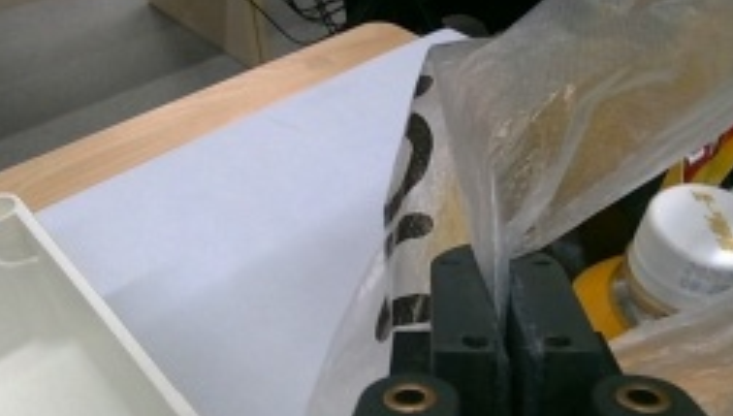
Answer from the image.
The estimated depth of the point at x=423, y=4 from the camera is 146.3 centimetres.
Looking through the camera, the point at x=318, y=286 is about 34.9 centimetres away.
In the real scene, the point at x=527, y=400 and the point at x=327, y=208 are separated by 32.6 centimetres, point to point.
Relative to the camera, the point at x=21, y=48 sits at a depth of 185.7 centimetres.
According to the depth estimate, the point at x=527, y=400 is 7.7 centimetres from the camera.
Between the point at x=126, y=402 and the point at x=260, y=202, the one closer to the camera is the point at x=126, y=402.
